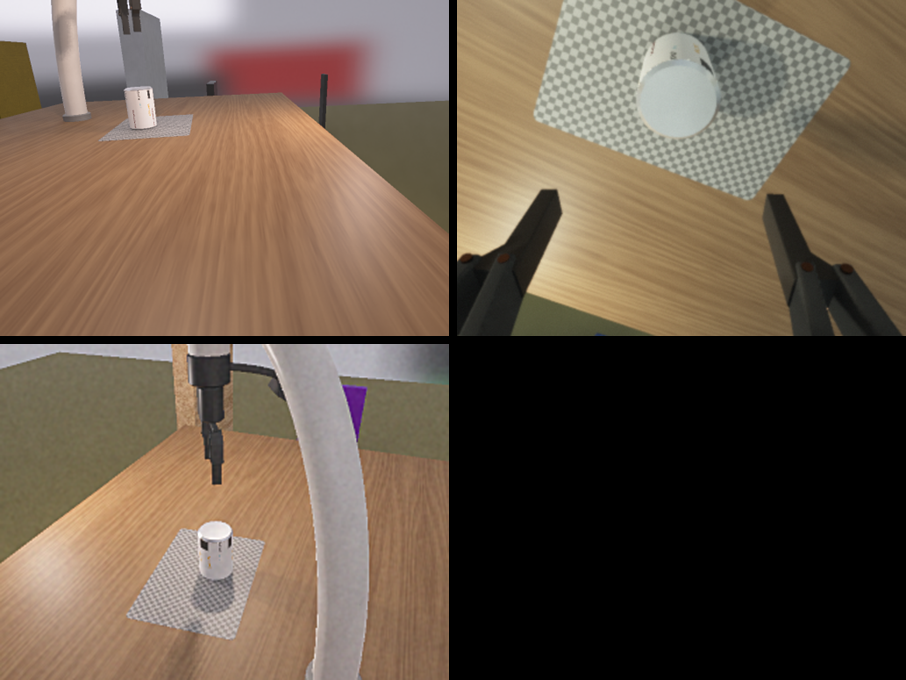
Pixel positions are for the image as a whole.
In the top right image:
Operator: how much further forward from the fingertips to the can
Report lengths in centimetres.
Robot: 13.5 centimeters
Operator: Estimate how far the can sits to the left or right of the gripper tips. Report lengths in centimetres.
Robot: right: 0.6 centimeters
